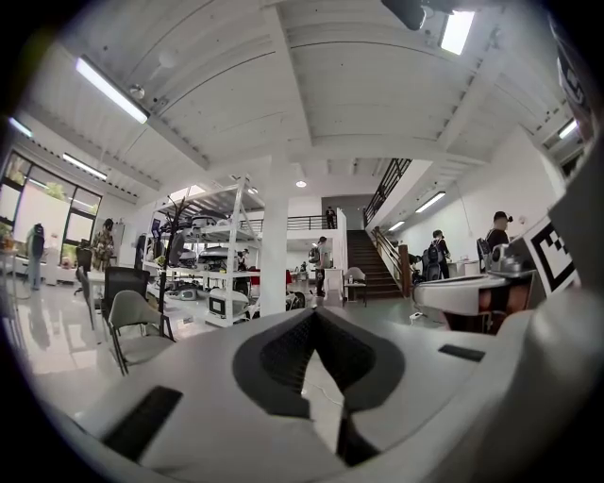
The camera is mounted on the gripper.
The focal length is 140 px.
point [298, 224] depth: 715 centimeters
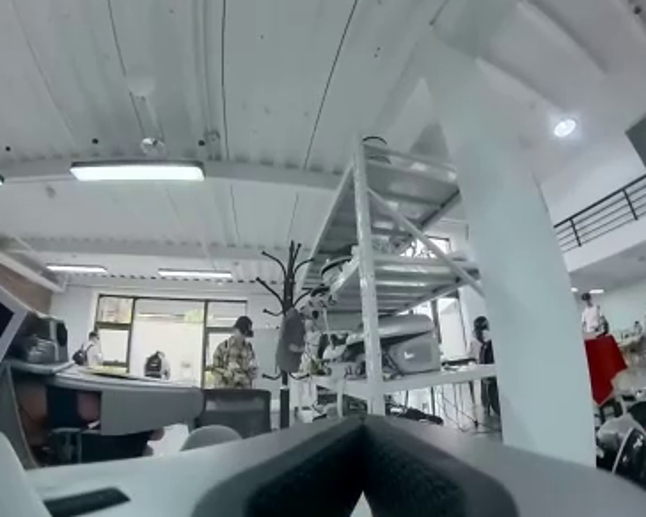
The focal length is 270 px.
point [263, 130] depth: 200 centimeters
